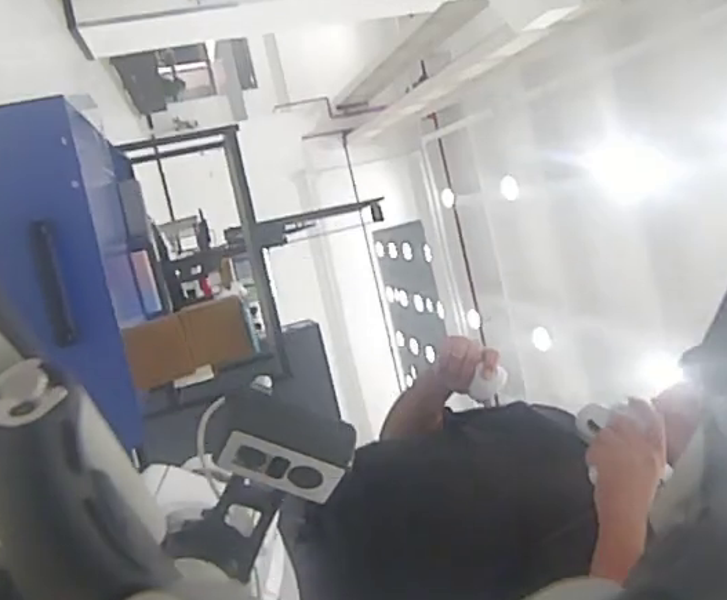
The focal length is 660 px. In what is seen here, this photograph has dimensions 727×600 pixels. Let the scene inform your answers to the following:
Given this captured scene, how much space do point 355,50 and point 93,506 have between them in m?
8.10

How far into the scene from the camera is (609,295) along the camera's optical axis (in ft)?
20.70

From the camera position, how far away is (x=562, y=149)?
6677mm

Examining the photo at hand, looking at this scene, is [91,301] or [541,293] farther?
[541,293]

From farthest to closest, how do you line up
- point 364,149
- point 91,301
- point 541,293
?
1. point 364,149
2. point 541,293
3. point 91,301

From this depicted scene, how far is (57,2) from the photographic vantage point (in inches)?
225.08

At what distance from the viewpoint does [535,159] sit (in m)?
7.06

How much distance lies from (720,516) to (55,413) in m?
0.08

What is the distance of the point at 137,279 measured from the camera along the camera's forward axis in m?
1.11

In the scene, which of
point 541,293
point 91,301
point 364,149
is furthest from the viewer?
point 364,149

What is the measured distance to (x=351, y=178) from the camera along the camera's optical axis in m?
8.00

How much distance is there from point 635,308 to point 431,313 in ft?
7.30

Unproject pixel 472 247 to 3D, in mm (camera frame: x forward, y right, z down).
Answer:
(8063, 1337, -642)

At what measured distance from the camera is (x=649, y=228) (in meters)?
5.85

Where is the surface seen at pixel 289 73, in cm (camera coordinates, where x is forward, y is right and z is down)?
(749.3, -87.2, -261.9)

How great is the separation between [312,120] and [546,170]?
9.391ft

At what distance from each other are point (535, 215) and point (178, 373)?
6661mm

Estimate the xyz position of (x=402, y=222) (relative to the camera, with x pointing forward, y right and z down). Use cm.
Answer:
(784.1, 46.2, -91.9)

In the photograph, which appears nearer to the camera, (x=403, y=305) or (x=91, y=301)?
(x=91, y=301)

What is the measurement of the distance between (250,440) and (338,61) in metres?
7.81

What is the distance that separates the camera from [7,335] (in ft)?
0.31

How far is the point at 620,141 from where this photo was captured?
5993 mm
